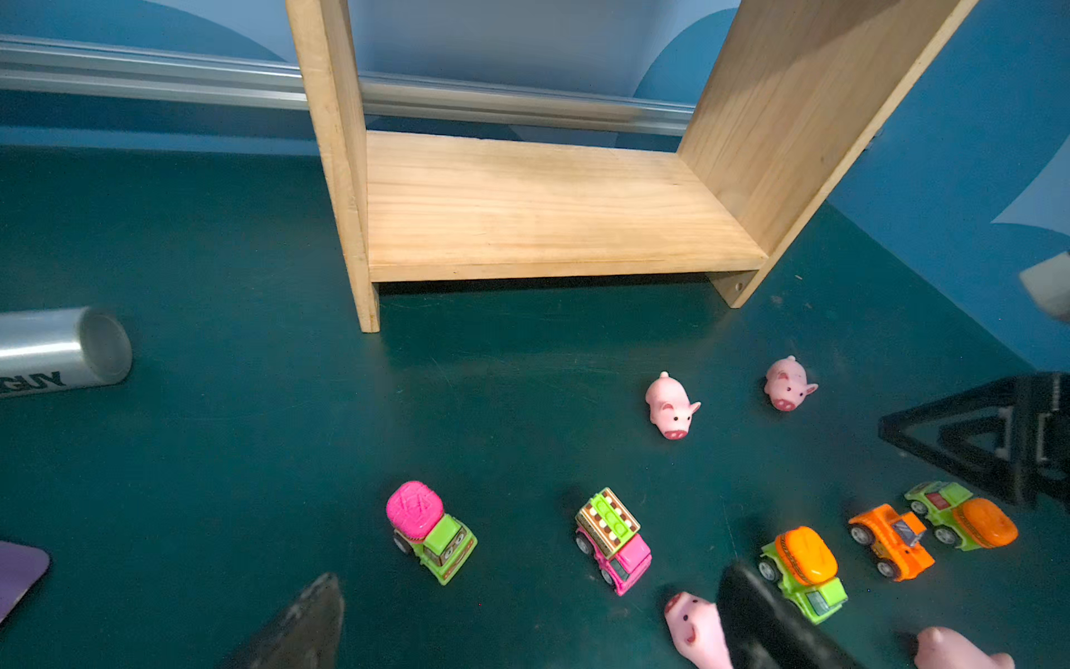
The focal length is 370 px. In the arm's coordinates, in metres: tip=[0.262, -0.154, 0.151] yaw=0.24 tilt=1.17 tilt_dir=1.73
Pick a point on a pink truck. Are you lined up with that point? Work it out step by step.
Pink truck: pixel (607, 528)
Spot straight below the gripper: (472, 652)
Offset right in the image ≈ 0.071 m
Offset up in the image ≈ 0.053 m
Image right, in the arm's axes = (cos(yaw), sin(yaw)) = (cos(0.24), sin(0.24)) = (0.971, 0.238)
Image up, in the arm's axes = (-sin(yaw), cos(yaw)) = (-0.238, 0.971)
Move = offset right * image right + offset up * image up = 0.071 * (0.971, 0.238) + 0.053 * (-0.238, 0.971) = (0.056, 0.068) m
Goal = tip + move = (0.262, -0.154) + (0.056, 0.068) = (0.318, -0.086) m
Distance to move = sqrt(0.056^2 + 0.068^2) = 0.088 m
Lined up (within 0.02 m)? 0.088 >= 0.02, so no
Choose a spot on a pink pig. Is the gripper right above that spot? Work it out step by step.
Pink pig: pixel (666, 398)
Spot straight below the gripper: (472, 652)
Offset right in the image ≈ 0.138 m
Offset up in the image ≈ 0.153 m
Image right, in the arm's axes = (cos(yaw), sin(yaw)) = (cos(0.24), sin(0.24)) = (0.971, 0.238)
Image up, in the arm's axes = (-sin(yaw), cos(yaw)) = (-0.238, 0.971)
Move = offset right * image right + offset up * image up = 0.138 * (0.971, 0.238) + 0.153 * (-0.238, 0.971) = (0.098, 0.181) m
Goal = tip + move = (0.262, -0.154) + (0.098, 0.181) = (0.360, 0.027) m
Distance to move = sqrt(0.098^2 + 0.181^2) = 0.206 m
Lined up (within 0.02 m)? 0.206 >= 0.02, so no
